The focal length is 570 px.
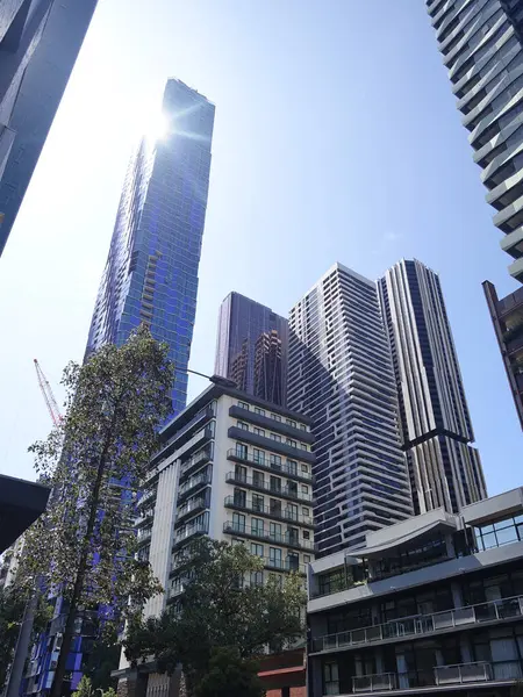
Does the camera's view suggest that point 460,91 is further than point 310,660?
Yes

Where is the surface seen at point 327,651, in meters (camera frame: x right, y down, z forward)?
(4.36, 20.12, 38.09)

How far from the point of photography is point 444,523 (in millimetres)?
34625

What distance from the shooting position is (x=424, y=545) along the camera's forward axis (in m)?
36.8

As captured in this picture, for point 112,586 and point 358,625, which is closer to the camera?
point 112,586

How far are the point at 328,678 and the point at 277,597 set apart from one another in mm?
6267

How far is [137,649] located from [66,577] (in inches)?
739

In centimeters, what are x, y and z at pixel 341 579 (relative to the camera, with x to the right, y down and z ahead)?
(575, 1665, 4138)

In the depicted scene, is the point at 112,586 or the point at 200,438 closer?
the point at 112,586

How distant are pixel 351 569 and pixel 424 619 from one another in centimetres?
822

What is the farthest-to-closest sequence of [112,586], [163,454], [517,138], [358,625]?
[163,454]
[517,138]
[358,625]
[112,586]

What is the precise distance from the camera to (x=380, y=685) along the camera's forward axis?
3394 centimetres

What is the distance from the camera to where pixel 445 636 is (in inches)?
1261

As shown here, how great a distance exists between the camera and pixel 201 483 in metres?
58.5

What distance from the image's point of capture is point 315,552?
199ft

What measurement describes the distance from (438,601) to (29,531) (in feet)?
79.4

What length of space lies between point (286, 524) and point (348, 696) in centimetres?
2532

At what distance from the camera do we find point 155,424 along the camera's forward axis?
24547 millimetres

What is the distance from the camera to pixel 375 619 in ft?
122

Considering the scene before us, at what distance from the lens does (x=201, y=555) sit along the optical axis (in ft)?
128

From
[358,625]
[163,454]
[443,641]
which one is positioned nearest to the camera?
[443,641]

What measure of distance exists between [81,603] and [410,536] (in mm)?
22021

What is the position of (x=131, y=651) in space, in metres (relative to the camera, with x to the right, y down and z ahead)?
(-8.21, 19.18, 36.31)
